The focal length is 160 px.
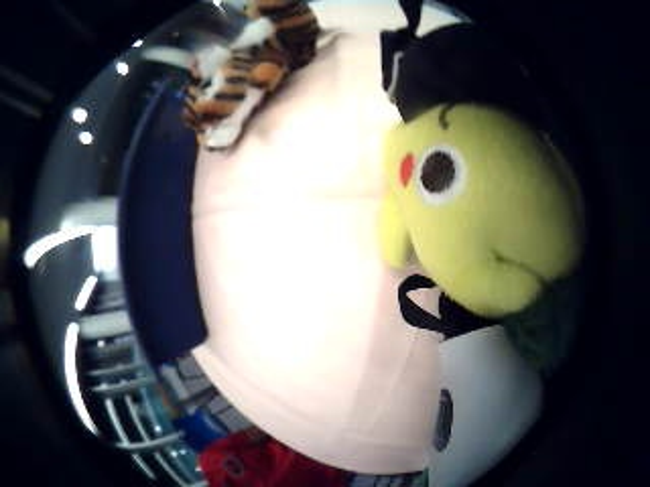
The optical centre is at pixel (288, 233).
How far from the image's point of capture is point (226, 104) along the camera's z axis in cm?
9.6

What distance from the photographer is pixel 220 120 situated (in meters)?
0.106

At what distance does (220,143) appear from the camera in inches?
4.72

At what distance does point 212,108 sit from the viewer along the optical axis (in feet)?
0.313

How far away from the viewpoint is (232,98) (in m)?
0.094
